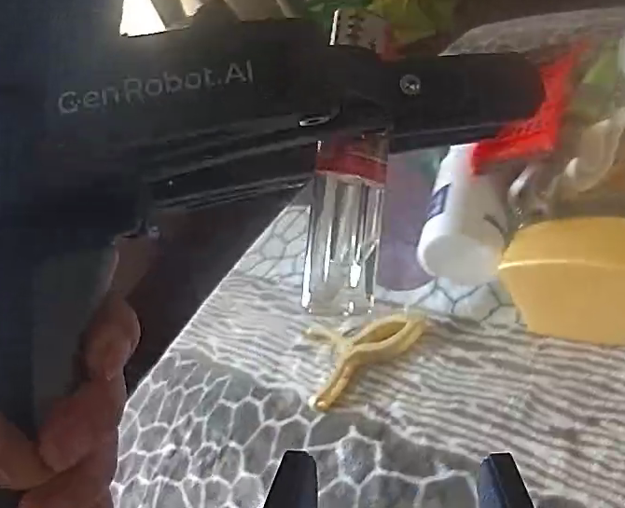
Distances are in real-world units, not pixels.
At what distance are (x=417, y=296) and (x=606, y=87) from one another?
186 millimetres

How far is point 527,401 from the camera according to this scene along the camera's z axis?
0.27m

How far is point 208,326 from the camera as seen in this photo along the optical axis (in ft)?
1.59

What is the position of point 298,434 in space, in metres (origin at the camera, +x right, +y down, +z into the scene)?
(-0.010, 0.109, 0.336)

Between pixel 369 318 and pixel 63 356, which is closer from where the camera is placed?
pixel 63 356

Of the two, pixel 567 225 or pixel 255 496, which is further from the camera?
pixel 255 496

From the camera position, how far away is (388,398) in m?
0.32

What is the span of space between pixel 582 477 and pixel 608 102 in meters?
0.22

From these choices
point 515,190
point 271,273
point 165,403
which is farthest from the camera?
point 271,273

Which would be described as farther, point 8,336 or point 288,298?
point 288,298

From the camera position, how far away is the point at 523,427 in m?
0.26

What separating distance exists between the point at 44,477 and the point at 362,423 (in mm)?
229

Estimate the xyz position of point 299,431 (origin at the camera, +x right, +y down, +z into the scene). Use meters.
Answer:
(-0.009, 0.107, 0.338)

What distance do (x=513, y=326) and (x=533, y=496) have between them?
4.23 inches

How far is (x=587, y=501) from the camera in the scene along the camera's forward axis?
0.695 ft

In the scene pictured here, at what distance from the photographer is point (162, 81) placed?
0.11m

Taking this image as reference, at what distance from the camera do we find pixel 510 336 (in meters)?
0.31

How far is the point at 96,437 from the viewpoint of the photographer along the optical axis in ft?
0.38

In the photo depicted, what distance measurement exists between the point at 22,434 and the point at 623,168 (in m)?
0.29

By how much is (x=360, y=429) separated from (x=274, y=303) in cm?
16.4

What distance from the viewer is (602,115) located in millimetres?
296

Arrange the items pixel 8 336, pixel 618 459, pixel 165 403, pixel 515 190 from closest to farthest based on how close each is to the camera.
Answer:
pixel 8 336 → pixel 618 459 → pixel 515 190 → pixel 165 403

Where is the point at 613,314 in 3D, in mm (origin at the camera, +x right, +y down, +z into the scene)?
(143, 27, 246)
